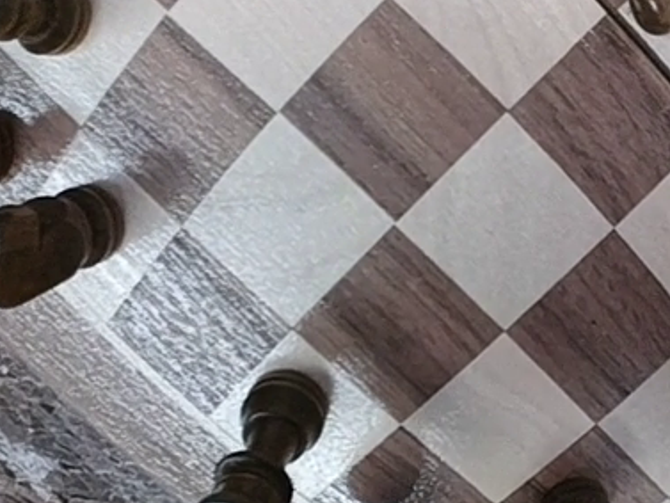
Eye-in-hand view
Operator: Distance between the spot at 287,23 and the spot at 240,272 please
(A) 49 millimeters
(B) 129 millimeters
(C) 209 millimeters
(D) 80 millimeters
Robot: A
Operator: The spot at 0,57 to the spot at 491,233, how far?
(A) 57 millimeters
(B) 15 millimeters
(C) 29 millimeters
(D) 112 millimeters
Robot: D
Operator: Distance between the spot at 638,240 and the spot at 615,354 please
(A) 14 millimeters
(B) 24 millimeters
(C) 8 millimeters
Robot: B
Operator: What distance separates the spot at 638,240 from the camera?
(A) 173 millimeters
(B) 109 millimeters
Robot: B
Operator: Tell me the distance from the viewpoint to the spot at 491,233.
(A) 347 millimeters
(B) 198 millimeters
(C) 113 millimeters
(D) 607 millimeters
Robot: C
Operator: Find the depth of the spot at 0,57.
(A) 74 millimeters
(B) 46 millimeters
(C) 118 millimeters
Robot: C
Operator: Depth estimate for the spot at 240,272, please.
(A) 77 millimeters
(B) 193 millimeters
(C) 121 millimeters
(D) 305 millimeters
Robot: C
